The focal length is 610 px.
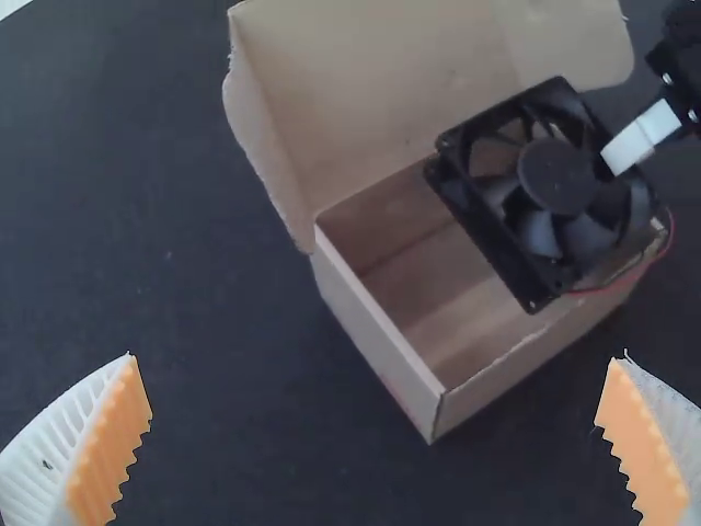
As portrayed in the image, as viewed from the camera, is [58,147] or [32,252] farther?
[58,147]

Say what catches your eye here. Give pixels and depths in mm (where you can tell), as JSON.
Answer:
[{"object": "black square cooling fan", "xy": [544, 204], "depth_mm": 281}, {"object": "box lid", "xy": [362, 99], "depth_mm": 329}, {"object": "open cardboard box", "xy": [405, 318]}]

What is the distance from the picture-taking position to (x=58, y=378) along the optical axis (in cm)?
37.8

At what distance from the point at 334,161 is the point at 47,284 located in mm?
266

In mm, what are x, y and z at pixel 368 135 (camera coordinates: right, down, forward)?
(-5, -79, 338)

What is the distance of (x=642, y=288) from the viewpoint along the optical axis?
409 millimetres

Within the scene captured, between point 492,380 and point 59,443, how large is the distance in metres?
0.259

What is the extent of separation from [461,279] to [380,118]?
0.132 m

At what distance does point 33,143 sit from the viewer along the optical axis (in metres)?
0.505

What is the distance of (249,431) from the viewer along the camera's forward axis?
362 mm

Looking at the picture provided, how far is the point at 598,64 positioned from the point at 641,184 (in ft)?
0.295

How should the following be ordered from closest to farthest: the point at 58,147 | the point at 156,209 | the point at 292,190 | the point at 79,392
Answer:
the point at 79,392
the point at 292,190
the point at 156,209
the point at 58,147

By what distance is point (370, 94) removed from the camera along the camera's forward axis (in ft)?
1.084

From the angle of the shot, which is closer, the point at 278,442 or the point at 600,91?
the point at 278,442

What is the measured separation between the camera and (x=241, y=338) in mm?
395

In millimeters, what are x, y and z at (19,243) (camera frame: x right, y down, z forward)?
(-314, -26, 440)

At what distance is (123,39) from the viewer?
0.584m

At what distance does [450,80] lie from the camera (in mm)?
347
